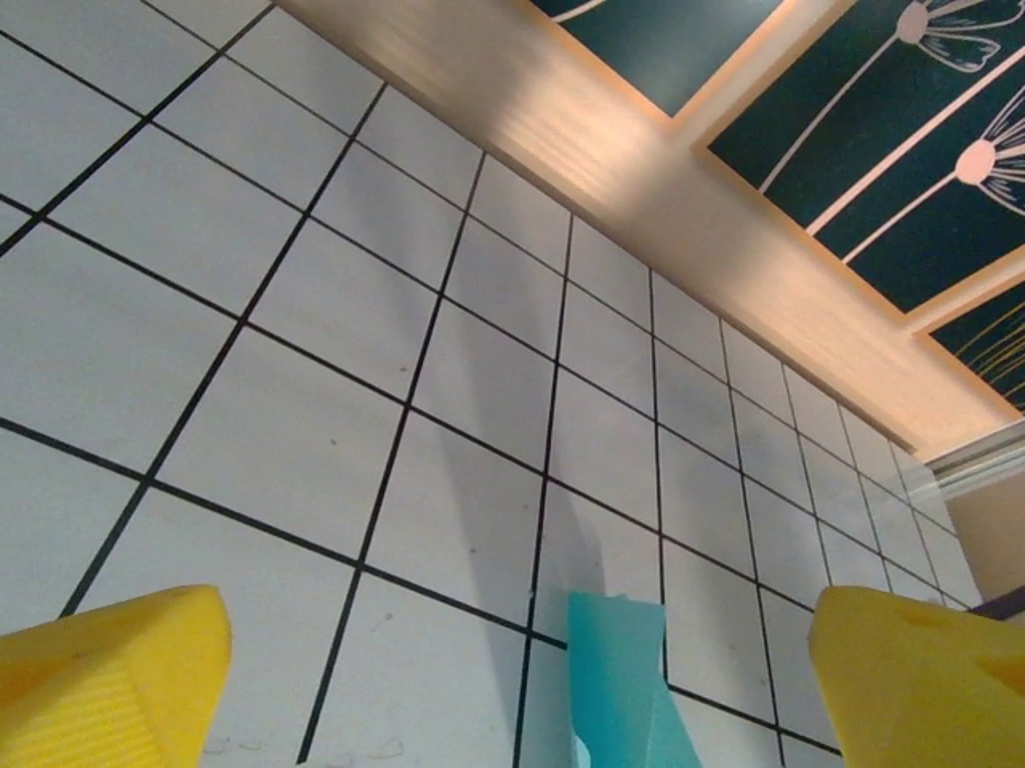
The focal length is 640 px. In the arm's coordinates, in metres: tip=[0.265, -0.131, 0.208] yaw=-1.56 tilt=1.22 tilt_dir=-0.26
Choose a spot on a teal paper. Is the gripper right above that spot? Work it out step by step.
Teal paper: at (628, 727)
Where the gripper would land: below the picture
Error right in the picture ≈ 0.184 m
Error up in the picture ≈ 0.029 m
Picture right, in the arm's axes = (cos(yaw), sin(yaw)) = (cos(-1.56), sin(-1.56)) = (0.011, -1.000)
Picture up, in the arm's axes = (-sin(yaw), cos(yaw)) = (1.000, 0.011)
Move = error right × picture right + error up × picture up = 0.184 × (0.011, -1.000) + 0.029 × (1.000, 0.011) = (0.031, -0.184) m
Goal = tip + move = (0.265, -0.131) + (0.031, -0.184) = (0.296, -0.315) m
Length of the move = √(0.031² + (-0.184)²) = 0.187 m
Lined up (within 0.02 m)? 0.187 ≥ 0.02, so no
